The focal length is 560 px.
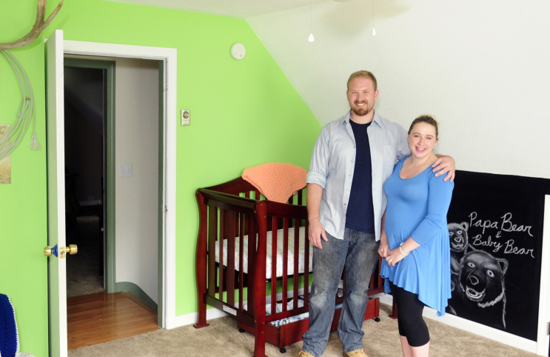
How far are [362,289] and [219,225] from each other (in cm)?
106

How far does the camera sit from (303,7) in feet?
10.9

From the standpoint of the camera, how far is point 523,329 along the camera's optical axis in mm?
3360

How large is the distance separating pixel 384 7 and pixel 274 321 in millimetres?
1934

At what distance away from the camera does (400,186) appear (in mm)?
2731

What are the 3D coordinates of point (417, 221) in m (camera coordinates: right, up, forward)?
(0.68, -0.20, 2.70)

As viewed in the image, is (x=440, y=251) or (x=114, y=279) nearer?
(x=440, y=251)

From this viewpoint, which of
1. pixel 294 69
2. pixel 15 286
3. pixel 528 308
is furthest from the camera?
pixel 294 69

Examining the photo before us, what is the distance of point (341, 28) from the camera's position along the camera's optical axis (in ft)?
10.8

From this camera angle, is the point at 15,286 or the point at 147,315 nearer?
the point at 15,286

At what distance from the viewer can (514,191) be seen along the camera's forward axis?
335 cm

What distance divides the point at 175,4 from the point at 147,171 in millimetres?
1521

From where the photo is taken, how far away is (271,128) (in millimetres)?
4063

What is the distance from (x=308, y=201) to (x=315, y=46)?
113 cm

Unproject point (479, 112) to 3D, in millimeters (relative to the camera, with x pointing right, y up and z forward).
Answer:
(1104, 355, 3074)

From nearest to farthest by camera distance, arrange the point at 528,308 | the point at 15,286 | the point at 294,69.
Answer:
the point at 15,286 < the point at 528,308 < the point at 294,69

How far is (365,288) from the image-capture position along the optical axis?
306 cm

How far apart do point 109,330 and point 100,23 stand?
1.93 m

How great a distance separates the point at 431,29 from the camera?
2876mm

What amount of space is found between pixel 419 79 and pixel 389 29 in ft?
1.10

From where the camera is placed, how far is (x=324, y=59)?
3.64m

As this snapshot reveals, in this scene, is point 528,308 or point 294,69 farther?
point 294,69

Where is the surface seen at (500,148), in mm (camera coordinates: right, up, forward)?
(1260, 168, 3189)
